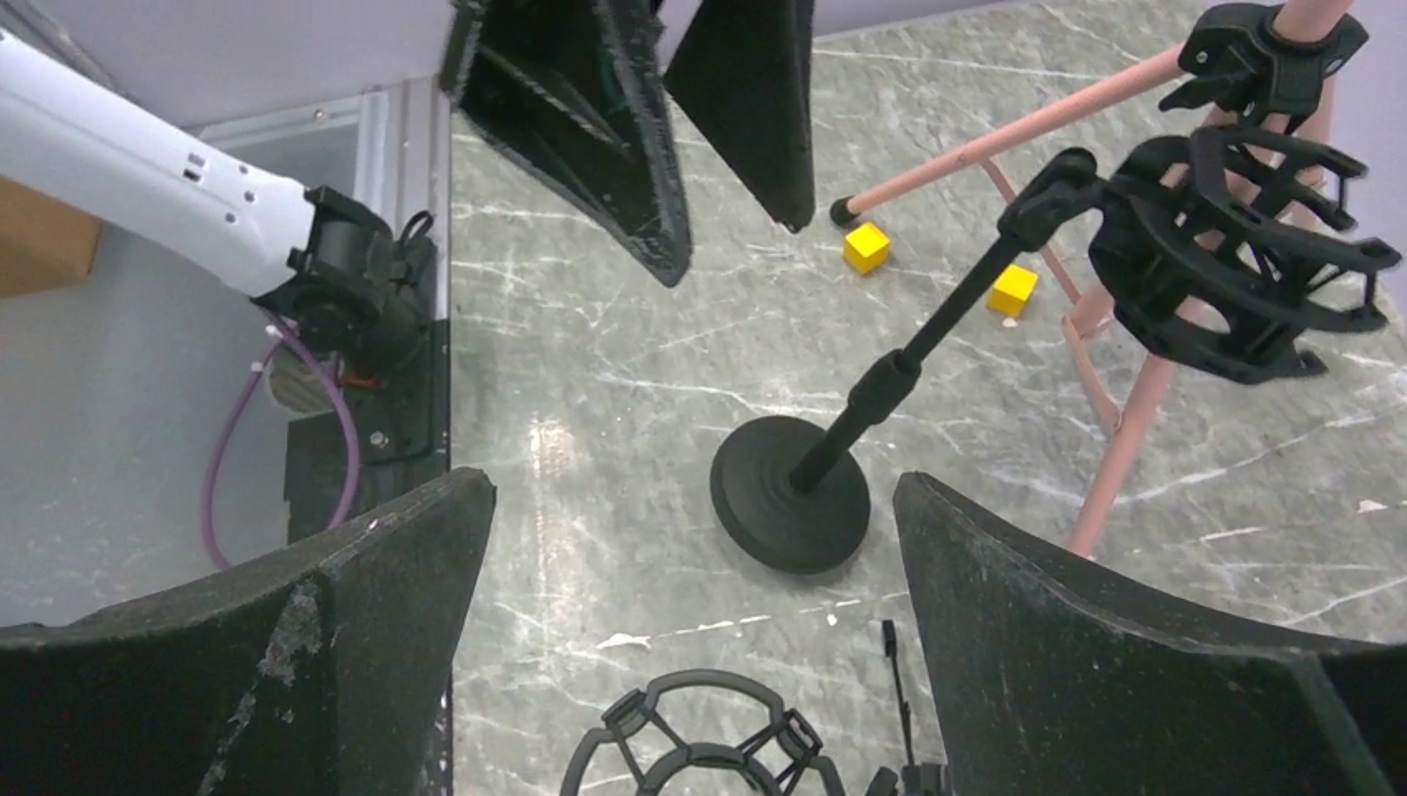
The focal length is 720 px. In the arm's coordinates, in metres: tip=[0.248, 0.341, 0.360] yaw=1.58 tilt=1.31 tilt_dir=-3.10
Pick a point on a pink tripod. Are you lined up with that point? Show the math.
Pink tripod: pixel (1120, 87)
Where the gripper would land if it went straight down: (762, 651)
Error right in the picture ≈ 0.185 m
Error up in the picture ≈ 0.230 m
Picture right, in the arm's axes = (cos(yaw), sin(yaw)) = (cos(1.58), sin(1.58)) = (-0.009, 1.000)
Picture up, in the arm's axes = (-sin(yaw), cos(yaw)) = (-1.000, -0.009)
Move = error right * picture right + error up * picture up = 0.185 * (-0.009, 1.000) + 0.230 * (-1.000, -0.009) = (-0.232, 0.183) m
New position = tip + move = (0.248, 0.341) + (-0.232, 0.183) = (0.016, 0.524) m
Length of the move = sqrt((-0.232)^2 + 0.183^2) = 0.295 m
Lined up (within 0.02 m)? 0.295 >= 0.02, so no
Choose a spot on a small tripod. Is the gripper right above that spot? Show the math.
Small tripod: pixel (788, 485)
Where the gripper would land if it went straight down: (762, 651)
Error right in the picture ≈ 0.022 m
Error up in the picture ≈ 0.098 m
Picture right, in the arm's axes = (cos(yaw), sin(yaw)) = (cos(1.58), sin(1.58)) = (-0.009, 1.000)
Picture up, in the arm's axes = (-sin(yaw), cos(yaw)) = (-1.000, -0.009)
Move = error right * picture right + error up * picture up = 0.022 * (-0.009, 1.000) + 0.098 * (-1.000, -0.009) = (-0.098, 0.021) m
New position = tip + move = (0.248, 0.341) + (-0.098, 0.021) = (0.150, 0.362) m
Length of the move = sqrt((-0.098)^2 + 0.021^2) = 0.100 m
Lined up (within 0.02 m)? 0.100 >= 0.02, so no
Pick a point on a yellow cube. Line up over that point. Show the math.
Yellow cube: pixel (866, 241)
Where the gripper would land if it went straight down: (762, 651)
Error right in the picture ≈ 0.088 m
Error up in the picture ≈ 0.295 m
Picture right, in the arm's axes = (cos(yaw), sin(yaw)) = (cos(1.58), sin(1.58)) = (-0.009, 1.000)
Picture up, in the arm's axes = (-sin(yaw), cos(yaw)) = (-1.000, -0.009)
Move = error right * picture right + error up * picture up = 0.088 * (-0.009, 1.000) + 0.295 * (-1.000, -0.009) = (-0.296, 0.085) m
New position = tip + move = (0.248, 0.341) + (-0.296, 0.085) = (-0.048, 0.426) m
Length of the move = sqrt((-0.296)^2 + 0.085^2) = 0.308 m
Lined up before the move (within 0.02 m)? 0.308 >= 0.02, so no
